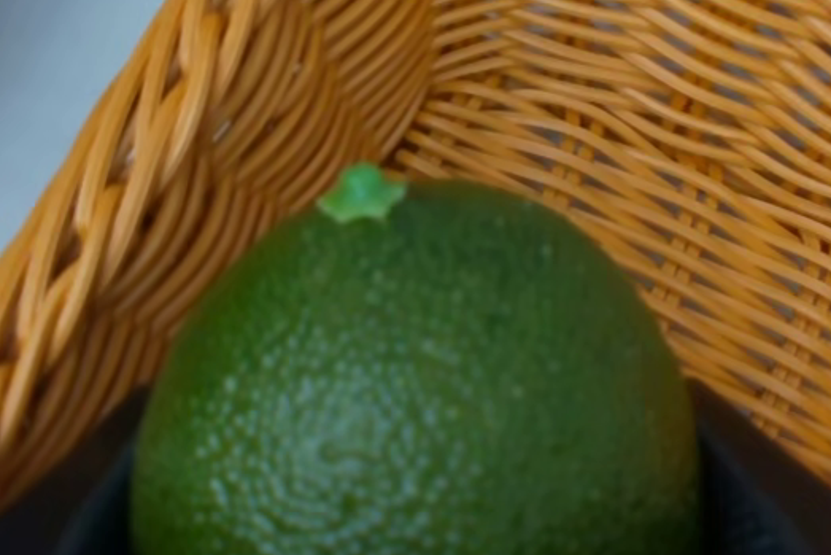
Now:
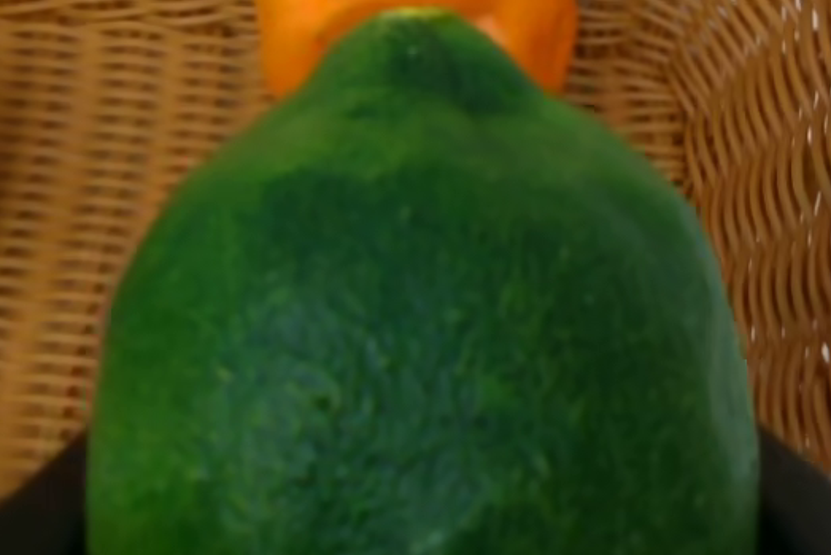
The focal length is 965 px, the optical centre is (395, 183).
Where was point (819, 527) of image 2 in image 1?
on the gripper
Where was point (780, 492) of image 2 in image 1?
on the gripper
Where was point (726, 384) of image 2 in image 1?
on the gripper
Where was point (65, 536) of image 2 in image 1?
on the gripper
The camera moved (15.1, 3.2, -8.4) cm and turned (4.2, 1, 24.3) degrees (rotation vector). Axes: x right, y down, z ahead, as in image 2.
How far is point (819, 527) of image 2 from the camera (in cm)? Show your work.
In image 1: it moves with the camera, so can't triangulate
Estimated depth ≈ 9.9 cm
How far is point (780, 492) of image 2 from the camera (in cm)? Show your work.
In image 1: it moves with the camera, so can't triangulate
Estimated depth ≈ 10.5 cm
